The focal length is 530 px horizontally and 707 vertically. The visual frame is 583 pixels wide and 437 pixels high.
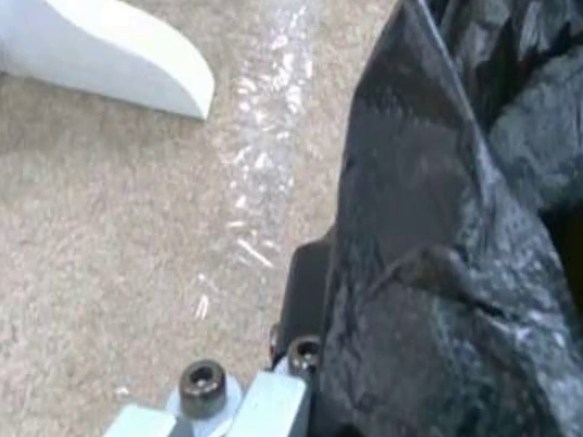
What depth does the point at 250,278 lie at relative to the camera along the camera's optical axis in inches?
14.06

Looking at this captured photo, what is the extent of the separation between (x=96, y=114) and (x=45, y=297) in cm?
10.5

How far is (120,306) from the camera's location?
35.7cm

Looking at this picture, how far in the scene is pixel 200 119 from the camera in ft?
1.31

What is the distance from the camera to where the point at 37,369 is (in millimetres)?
347

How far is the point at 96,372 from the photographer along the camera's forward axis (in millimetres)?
343

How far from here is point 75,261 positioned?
36.8cm

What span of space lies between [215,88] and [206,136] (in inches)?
1.24

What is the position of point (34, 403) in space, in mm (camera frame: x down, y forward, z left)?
(84, 340, 153)

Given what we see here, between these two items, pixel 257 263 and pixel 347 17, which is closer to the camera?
pixel 257 263

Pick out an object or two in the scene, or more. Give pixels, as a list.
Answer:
- liner [460,308]

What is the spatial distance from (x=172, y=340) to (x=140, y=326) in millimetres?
22

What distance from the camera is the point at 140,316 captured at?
353 mm

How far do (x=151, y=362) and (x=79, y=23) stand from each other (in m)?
0.17

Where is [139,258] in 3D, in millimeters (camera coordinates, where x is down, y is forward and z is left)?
(20, 367, 98)

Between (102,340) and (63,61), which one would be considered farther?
(63,61)

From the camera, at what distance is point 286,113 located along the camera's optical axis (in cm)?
39.8
